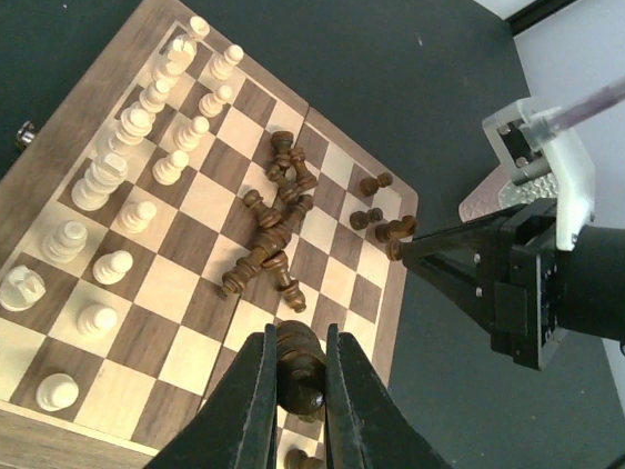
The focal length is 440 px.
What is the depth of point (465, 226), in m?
0.26
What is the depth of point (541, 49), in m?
0.80
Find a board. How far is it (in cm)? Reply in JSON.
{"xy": [144, 377], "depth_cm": 22.7}
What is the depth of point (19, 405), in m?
0.19
